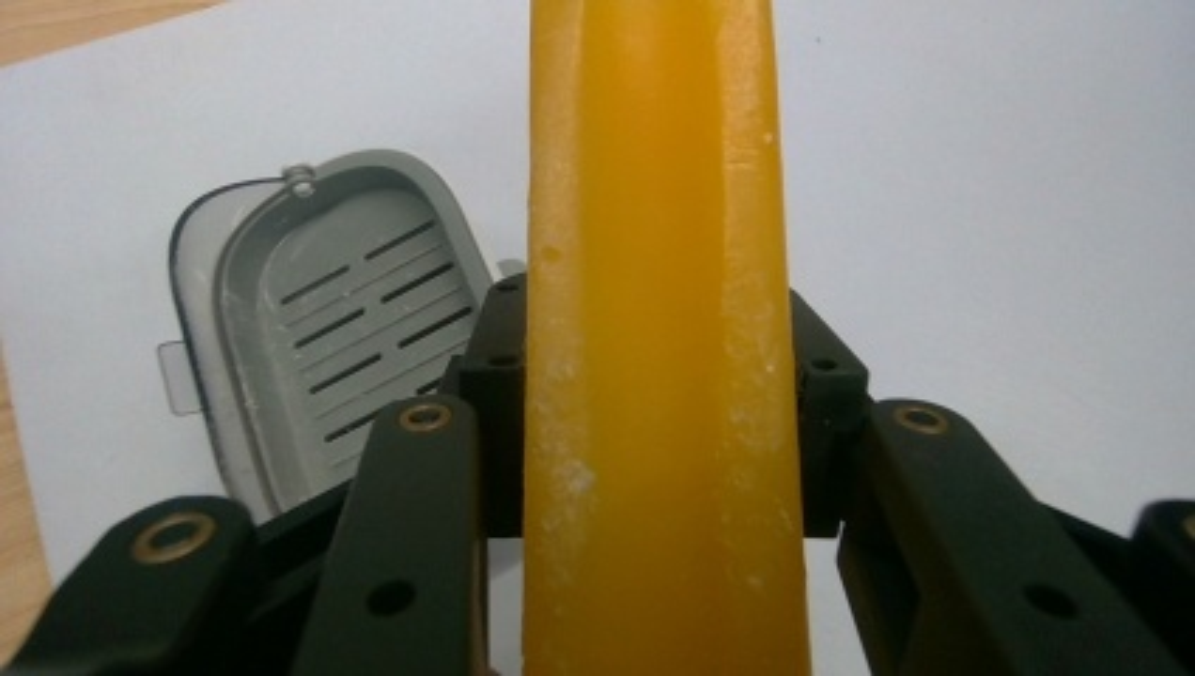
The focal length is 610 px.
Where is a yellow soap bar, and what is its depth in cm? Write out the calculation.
Pixel: (660, 528)
Edges: (528, 338), (790, 338)
Size in pixels = 790 - 528 = 262 px
Physical size ≈ 3.2 cm
Depth = focal length * physical size / size in pixels = 610 * 3.2 / 262 = 7.5 cm
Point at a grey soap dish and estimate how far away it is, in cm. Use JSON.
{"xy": [331, 285], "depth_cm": 19.8}
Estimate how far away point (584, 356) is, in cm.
7.3
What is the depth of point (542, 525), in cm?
7.1
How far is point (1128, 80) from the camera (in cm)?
29.4
